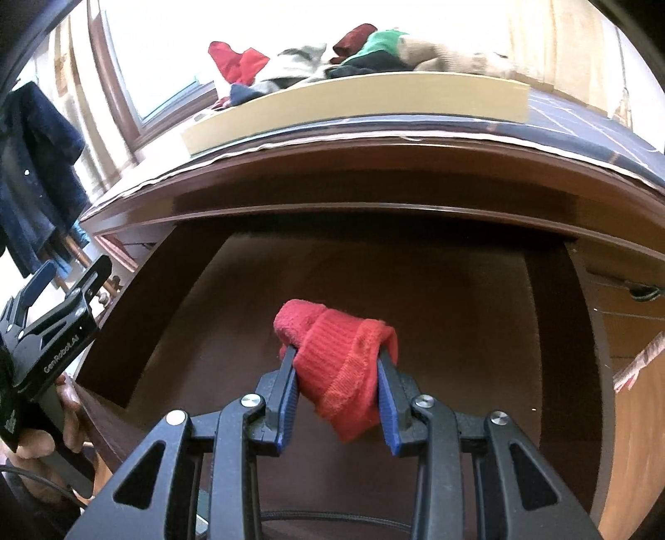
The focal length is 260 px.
What depth does the camera see the point at column 279, row 207 at?
Answer:
18.6 cm
I'd like to know the distance between the point at column 328, row 120 and the point at column 167, row 136.
Answer:
114.6 cm
Give me the depth of the point at column 167, row 136.
Answer:
82.1 cm
The point at column 385, row 398 closer than the point at column 279, row 195? Return a boolean.
Answer:
True
Guess how far the point at column 320, row 114 is from the lens.
Answer:
15.7 cm
I want the depth gap: how far behind the point at column 382, row 140 is the point at column 328, row 120?
Answer:
4.2 cm
Judging from the image, how far is the point at column 279, row 207 from the point at column 320, row 114?
Answer:
7.9 cm
